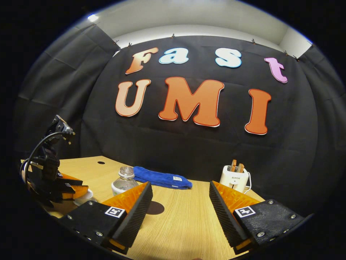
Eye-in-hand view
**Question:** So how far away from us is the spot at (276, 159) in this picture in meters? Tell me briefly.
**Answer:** Depth: 0.423 meters.

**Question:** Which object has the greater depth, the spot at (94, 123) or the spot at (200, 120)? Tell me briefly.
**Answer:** The spot at (94, 123) is deeper.

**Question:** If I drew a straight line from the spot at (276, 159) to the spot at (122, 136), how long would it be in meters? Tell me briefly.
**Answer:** The distance is about 0.950 meters.

